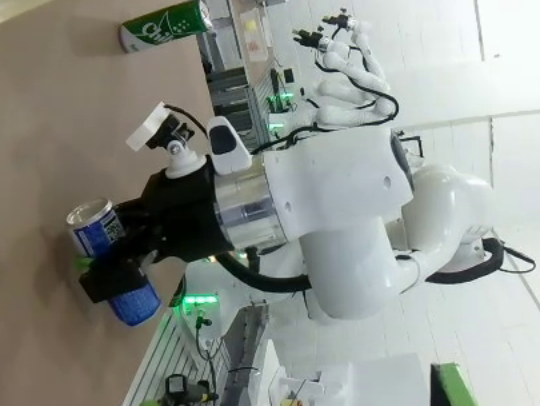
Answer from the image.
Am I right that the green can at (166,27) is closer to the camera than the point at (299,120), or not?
Yes
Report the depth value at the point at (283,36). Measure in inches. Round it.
The camera is 154 in from the point at (283,36).
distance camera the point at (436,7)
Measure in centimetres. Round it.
Maybe 365 cm.
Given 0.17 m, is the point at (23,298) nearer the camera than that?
No
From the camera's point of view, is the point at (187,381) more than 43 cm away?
Yes
